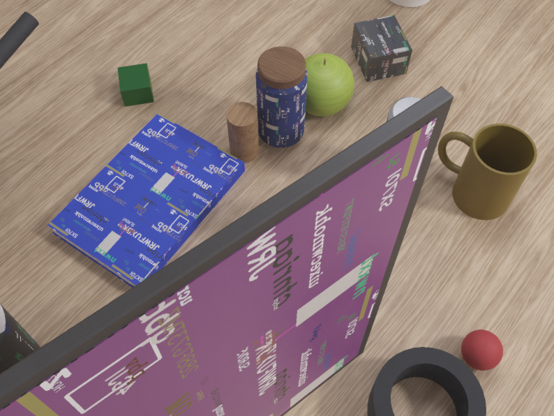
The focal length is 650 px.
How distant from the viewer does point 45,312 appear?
0.74m

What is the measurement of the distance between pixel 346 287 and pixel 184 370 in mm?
126

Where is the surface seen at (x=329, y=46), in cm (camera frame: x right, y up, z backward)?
(7.7, 23.5, -95.0)

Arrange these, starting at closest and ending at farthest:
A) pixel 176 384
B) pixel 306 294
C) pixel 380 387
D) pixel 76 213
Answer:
1. pixel 176 384
2. pixel 306 294
3. pixel 380 387
4. pixel 76 213

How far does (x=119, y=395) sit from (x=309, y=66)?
0.61m

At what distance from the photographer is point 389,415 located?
634mm

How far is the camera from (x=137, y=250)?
2.483ft

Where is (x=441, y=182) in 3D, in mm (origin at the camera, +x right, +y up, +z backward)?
(209, 32, -829)

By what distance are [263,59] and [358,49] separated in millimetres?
209

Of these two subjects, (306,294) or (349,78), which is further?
(349,78)

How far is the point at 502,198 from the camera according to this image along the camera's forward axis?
0.76 metres

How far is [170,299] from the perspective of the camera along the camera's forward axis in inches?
10.17

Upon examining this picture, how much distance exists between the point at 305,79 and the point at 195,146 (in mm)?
168

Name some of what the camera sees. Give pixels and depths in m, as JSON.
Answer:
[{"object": "book", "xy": [147, 200], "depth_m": 0.792}, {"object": "cylinder", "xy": [243, 131], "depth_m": 0.788}, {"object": "mug", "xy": [483, 182], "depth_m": 0.741}, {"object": "box", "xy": [381, 48], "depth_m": 0.882}]

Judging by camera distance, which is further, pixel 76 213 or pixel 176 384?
pixel 76 213

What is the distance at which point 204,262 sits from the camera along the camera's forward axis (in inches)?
10.04

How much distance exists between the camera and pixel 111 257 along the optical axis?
29.62 inches

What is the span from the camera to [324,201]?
0.942ft
